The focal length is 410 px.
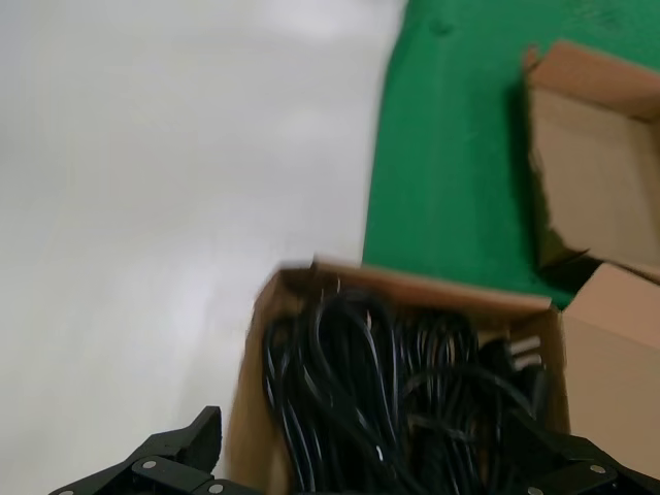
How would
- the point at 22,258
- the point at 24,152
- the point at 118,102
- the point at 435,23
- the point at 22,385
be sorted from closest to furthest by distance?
1. the point at 22,385
2. the point at 22,258
3. the point at 24,152
4. the point at 118,102
5. the point at 435,23

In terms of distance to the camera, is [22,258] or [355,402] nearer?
[355,402]

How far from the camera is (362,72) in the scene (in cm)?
42.1

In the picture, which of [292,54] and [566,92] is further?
[566,92]

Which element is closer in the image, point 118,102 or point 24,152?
point 24,152

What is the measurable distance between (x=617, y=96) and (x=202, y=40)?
0.465 m

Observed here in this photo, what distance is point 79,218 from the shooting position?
0.981 ft

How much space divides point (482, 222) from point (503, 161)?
0.084 metres

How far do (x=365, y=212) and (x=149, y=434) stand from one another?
0.231m

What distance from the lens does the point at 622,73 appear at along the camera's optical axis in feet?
1.451

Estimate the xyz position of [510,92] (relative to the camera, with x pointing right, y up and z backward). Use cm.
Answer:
(20.4, 18.1, -45.9)

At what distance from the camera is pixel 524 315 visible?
12.18 inches

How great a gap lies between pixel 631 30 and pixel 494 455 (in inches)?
24.50

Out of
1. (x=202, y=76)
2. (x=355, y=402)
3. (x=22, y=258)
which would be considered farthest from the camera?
(x=202, y=76)

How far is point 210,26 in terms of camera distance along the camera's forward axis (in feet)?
1.316

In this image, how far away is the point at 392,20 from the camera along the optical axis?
46.5cm

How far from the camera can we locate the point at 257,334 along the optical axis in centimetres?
26.0

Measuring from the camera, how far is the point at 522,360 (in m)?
0.286

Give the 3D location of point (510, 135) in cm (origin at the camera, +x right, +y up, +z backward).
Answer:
(19.2, 12.3, -43.2)

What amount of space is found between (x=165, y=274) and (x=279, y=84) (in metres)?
0.215

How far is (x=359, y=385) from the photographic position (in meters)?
0.233

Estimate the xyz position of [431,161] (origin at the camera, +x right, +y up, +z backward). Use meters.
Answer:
(0.096, 0.086, -0.390)

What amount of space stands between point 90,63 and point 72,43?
0.089ft
